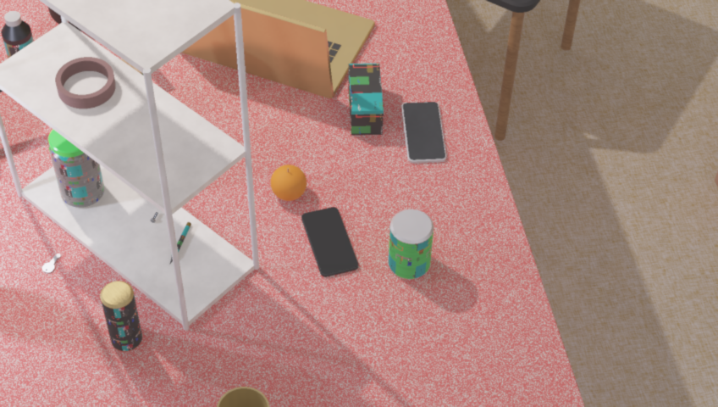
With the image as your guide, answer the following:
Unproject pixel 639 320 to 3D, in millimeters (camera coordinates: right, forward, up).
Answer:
(634, 2970, -263)

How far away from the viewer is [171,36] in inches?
70.09

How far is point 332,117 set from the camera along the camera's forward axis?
8.277ft

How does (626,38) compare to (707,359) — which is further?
(626,38)

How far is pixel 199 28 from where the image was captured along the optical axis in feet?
5.874

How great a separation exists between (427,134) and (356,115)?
14.2 centimetres

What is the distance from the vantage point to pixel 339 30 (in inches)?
104.55

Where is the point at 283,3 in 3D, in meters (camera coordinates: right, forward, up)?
(-0.156, 2.703, 0.410)

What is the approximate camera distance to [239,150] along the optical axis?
2.052 meters

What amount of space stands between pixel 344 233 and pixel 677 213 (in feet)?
3.768

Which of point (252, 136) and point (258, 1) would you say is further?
point (258, 1)

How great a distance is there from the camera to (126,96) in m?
2.121

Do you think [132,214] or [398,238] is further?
[132,214]

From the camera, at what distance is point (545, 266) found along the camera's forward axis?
10.037 ft

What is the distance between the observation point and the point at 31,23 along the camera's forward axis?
267.2 cm

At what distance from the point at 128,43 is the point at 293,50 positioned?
2.344ft

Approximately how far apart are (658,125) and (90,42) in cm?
166.9
